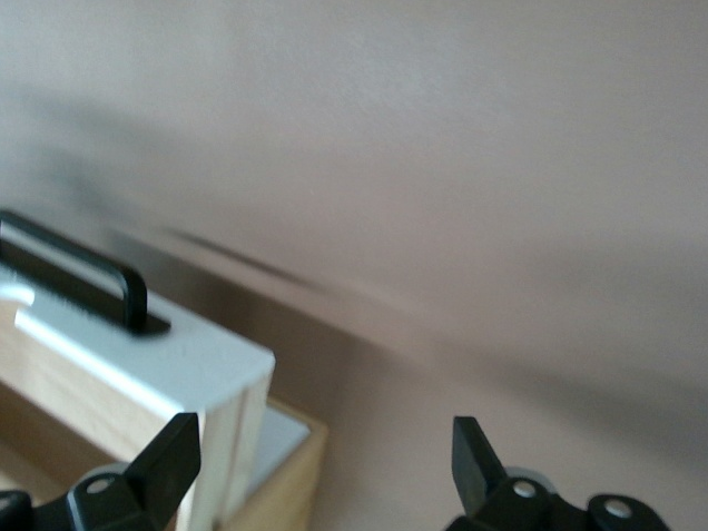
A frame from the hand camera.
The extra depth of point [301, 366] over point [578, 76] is 0.145 meters.
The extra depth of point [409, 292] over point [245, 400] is 0.083 meters.
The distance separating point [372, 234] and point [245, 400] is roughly 0.159 meters.
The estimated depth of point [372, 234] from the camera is 0.348 meters.
